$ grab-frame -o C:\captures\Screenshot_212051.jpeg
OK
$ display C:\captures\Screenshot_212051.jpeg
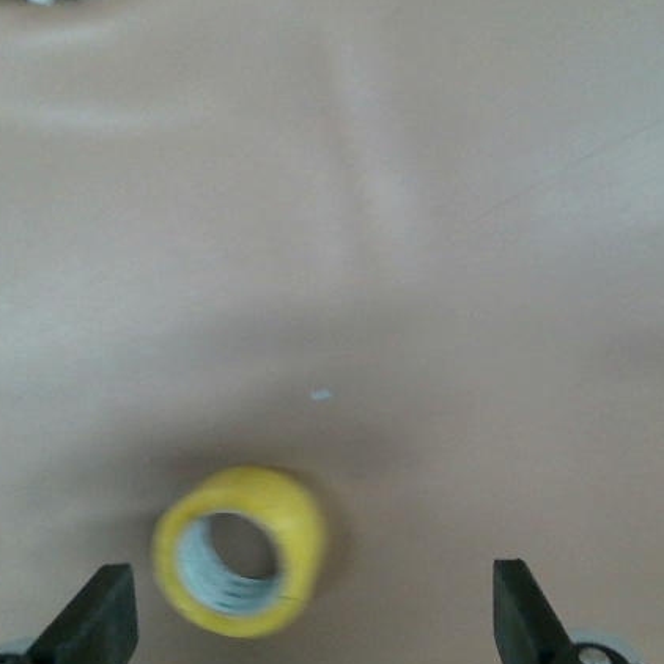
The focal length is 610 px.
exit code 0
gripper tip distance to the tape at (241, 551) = 328 mm
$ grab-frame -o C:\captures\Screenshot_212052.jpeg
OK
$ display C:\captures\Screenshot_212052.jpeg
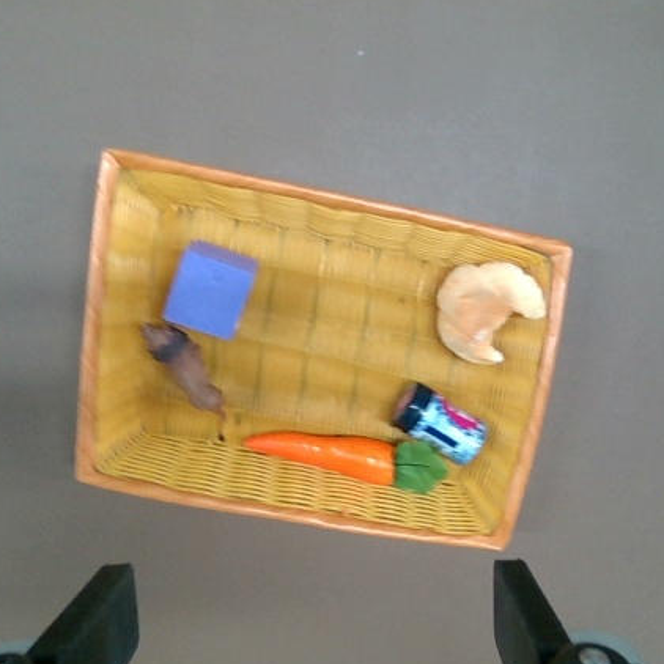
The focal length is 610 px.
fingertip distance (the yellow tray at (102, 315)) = 399 mm
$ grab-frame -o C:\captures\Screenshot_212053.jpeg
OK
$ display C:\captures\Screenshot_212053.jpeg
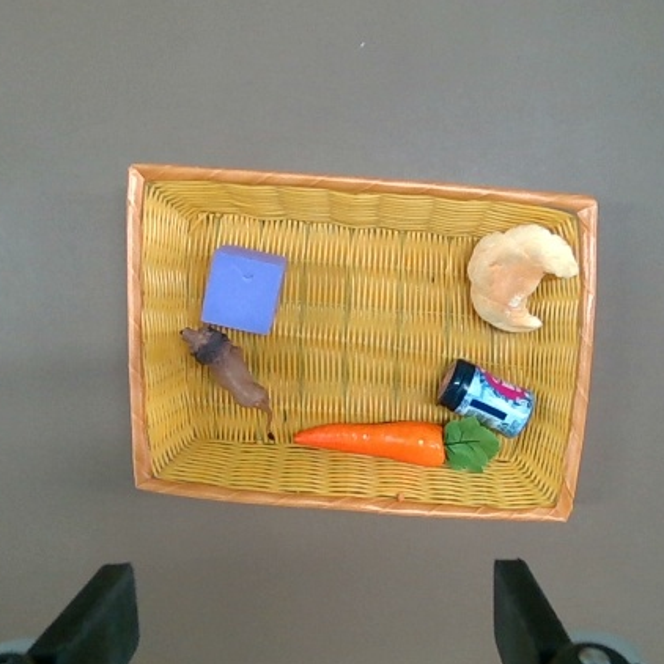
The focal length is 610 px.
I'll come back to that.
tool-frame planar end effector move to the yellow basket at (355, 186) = right: 12 mm, up: 153 mm
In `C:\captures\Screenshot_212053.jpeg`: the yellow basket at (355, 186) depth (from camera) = 501 mm
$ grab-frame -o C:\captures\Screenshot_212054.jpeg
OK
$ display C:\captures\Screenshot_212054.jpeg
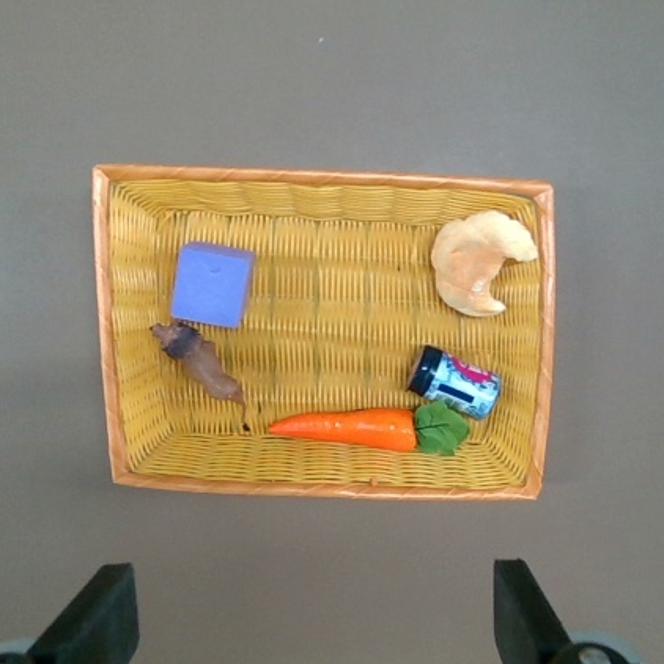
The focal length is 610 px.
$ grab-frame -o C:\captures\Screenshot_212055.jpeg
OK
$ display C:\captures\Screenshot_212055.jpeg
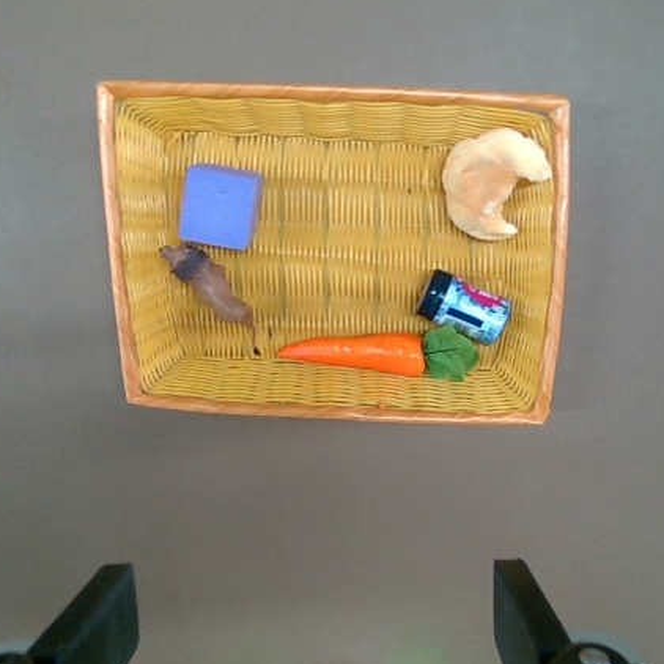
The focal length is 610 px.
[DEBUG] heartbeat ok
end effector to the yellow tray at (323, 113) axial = 384 mm
